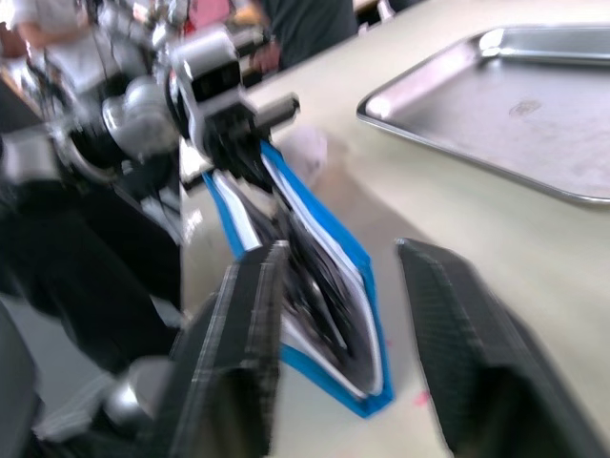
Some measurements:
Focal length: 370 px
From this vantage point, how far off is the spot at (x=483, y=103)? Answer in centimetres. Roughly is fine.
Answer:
Roughly 35 centimetres
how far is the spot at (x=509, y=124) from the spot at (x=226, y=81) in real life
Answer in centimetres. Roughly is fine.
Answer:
Roughly 23 centimetres
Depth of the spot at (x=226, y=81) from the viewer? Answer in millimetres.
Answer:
Roughly 287 millimetres
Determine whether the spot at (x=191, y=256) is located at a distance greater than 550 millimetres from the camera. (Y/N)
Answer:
N
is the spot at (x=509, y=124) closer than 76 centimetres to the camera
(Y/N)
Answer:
Y
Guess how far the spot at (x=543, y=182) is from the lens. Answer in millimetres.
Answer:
Roughly 231 millimetres
